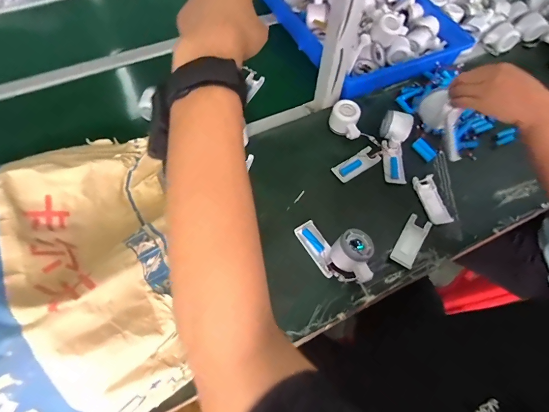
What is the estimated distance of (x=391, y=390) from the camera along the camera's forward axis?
60.5cm

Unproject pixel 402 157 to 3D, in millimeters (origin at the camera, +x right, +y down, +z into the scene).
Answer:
(277, -106, 671)

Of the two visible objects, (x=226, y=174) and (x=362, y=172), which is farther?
(x=362, y=172)

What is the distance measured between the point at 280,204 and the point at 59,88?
2.140 ft

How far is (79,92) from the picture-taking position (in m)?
0.815

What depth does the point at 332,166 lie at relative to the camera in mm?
651

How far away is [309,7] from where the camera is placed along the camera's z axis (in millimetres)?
786

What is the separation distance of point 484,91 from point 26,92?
0.971 m

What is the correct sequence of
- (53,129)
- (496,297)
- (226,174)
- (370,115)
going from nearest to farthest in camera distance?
(226,174), (370,115), (53,129), (496,297)

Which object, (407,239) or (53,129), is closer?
(407,239)

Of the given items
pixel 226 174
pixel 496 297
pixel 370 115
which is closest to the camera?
pixel 226 174

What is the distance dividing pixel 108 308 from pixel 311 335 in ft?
1.000

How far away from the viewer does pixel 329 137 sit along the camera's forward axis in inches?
26.84

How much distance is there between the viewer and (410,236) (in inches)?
22.96

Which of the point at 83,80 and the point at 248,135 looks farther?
the point at 83,80

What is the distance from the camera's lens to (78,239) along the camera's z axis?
0.417m

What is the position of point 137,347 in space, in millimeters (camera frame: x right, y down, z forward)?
(-151, 156, 344)

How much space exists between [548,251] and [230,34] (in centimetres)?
89.2

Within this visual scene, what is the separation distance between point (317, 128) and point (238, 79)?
0.466 m

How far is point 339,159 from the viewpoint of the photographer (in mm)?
658

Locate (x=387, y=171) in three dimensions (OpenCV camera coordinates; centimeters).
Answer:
(23.4, -7.1, 64.5)

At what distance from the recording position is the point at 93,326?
1.094 ft

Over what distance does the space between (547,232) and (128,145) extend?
3.125ft
